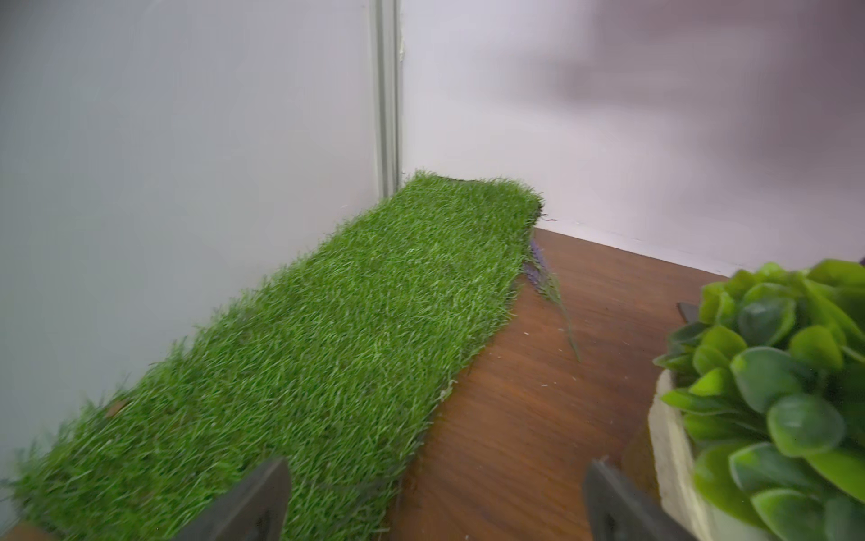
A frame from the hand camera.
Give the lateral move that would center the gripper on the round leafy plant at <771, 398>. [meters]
right by 0.123m

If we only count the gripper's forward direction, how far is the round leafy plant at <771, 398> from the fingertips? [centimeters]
1.8cm

